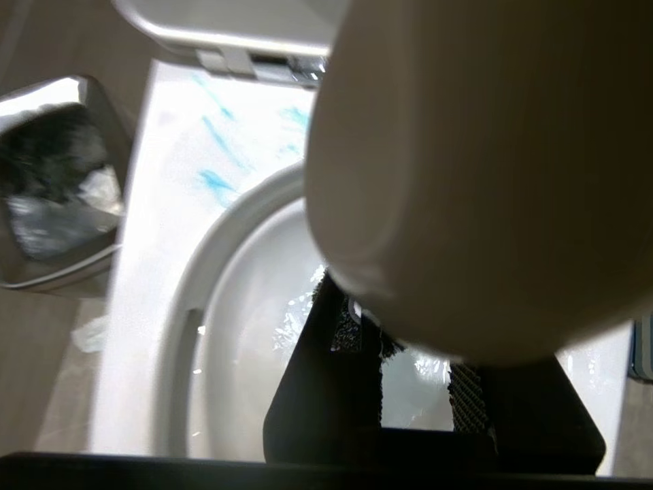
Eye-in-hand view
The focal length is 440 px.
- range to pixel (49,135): 21.9 inches
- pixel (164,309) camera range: 13.0 inches
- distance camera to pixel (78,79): 20.5 inches
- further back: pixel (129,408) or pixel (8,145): Pixel (8,145)
